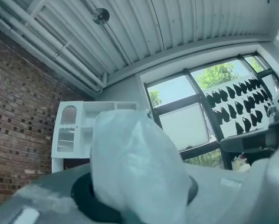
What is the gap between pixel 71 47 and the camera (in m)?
1.045

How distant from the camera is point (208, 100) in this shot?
4.509 ft

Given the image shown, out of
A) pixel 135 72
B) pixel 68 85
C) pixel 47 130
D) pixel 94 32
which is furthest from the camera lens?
pixel 135 72

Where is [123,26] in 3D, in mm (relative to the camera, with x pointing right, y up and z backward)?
(-200, 1306, -1034)

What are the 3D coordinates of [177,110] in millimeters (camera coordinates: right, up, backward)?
(706, 20, -1598)

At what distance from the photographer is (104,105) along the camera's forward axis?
1.096m

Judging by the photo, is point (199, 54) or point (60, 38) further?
point (199, 54)

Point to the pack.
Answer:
[136, 173]

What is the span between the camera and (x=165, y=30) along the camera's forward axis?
3.894 ft

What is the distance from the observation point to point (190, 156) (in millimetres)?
1211

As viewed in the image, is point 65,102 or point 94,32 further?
point 94,32

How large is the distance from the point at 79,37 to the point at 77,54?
0.329m

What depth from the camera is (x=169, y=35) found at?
1287 millimetres

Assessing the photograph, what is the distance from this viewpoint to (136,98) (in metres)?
1.497

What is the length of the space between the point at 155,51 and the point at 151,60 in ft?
0.774

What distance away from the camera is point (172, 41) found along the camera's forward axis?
136.3cm

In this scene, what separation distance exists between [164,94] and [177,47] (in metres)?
0.999

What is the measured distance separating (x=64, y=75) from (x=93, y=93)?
67.7 centimetres
